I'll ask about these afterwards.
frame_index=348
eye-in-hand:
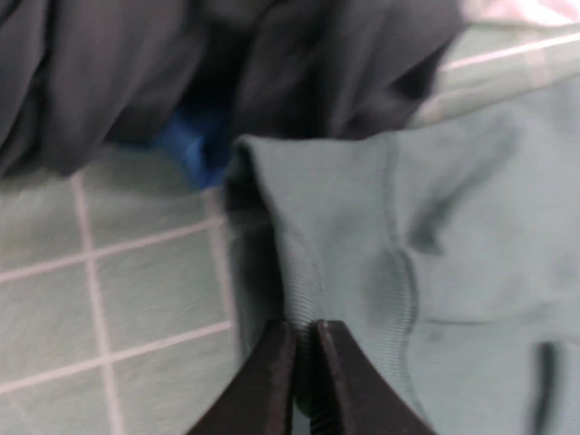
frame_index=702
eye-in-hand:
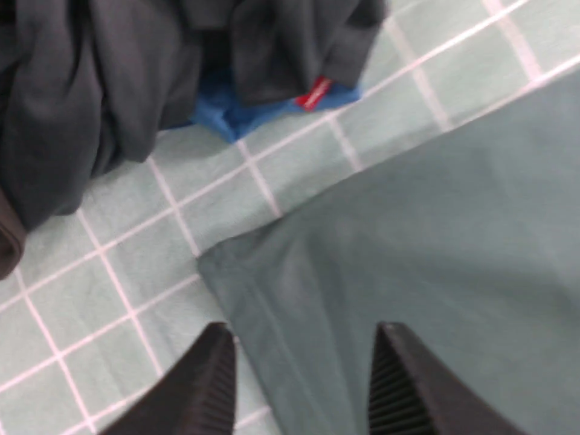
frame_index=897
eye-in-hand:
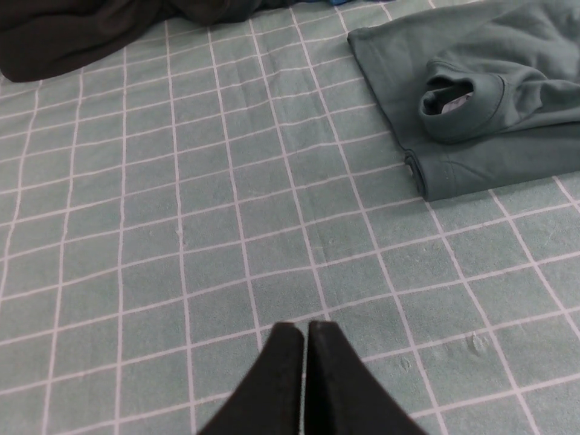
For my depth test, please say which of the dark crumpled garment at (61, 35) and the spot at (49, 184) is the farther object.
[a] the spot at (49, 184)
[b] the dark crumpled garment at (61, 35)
b

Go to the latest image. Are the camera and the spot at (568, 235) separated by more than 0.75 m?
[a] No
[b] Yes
a

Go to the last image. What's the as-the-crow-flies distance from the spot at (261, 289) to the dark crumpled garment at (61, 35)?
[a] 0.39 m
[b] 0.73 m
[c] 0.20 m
a

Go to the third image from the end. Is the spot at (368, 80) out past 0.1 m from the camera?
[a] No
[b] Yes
b

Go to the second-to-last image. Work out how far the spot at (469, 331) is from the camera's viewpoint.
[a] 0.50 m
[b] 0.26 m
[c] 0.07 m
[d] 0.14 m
b

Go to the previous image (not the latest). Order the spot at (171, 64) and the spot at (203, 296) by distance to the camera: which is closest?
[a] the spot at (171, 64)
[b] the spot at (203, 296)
a

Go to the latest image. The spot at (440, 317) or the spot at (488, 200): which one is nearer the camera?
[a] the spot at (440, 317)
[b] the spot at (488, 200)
a

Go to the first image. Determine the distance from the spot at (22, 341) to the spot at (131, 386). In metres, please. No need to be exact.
0.05 m

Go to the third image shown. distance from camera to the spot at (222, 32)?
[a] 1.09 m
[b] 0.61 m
b

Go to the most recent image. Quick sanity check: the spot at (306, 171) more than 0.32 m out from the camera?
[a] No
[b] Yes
b

